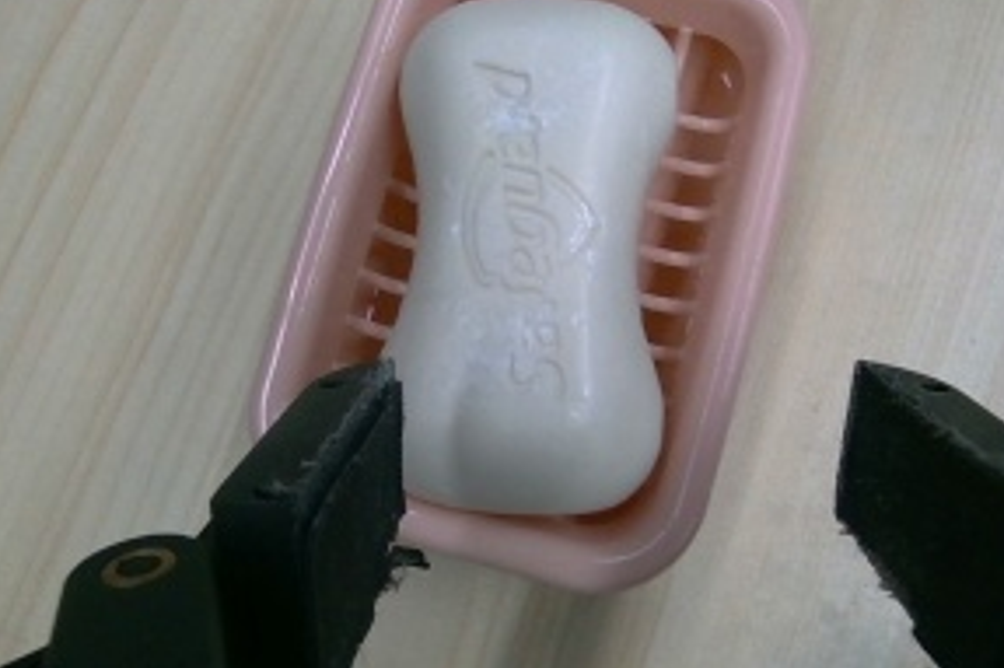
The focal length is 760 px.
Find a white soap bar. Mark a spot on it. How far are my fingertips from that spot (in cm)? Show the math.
Where the fingertips would meet: at (621, 418), depth ≈ 11.4 cm
White soap bar: at (536, 75), depth ≈ 12.6 cm
Ahead = object depth - fingertip depth = 12.6 - 11.4 = 1.2 cm
Right of the fingertips ≈ -1.3 cm
Down from the fingertips ≈ -5.6 cm
Distance = √(ahead² + right² + down²) = √(1.2² + (-1.3)² + (-5.6)²) = 5.9 cm
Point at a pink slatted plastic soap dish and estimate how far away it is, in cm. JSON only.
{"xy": [718, 8], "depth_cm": 14.7}
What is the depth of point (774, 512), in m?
0.163
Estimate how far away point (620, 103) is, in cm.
12.7
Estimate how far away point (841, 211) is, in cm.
17.0
